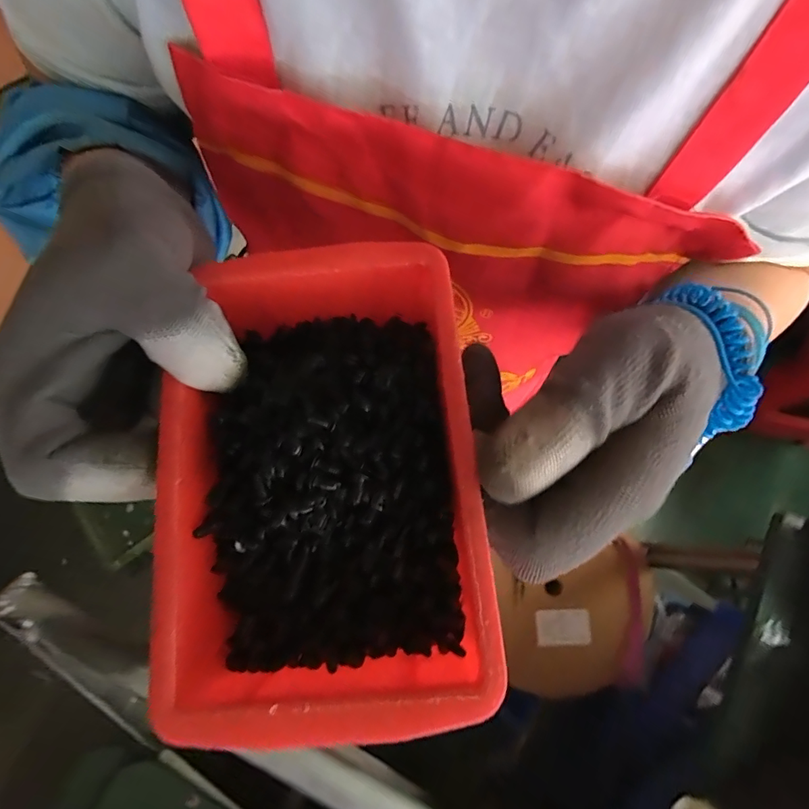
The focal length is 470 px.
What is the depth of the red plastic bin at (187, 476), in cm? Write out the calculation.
Endpoints: (325, 246), (325, 745)
Physical size: about 16.8 cm
Apparent size = 745 - 246 = 499 px
Depth = focal length * physical size / apparent size = 470 * 16.8 / 499 = 15.8 cm
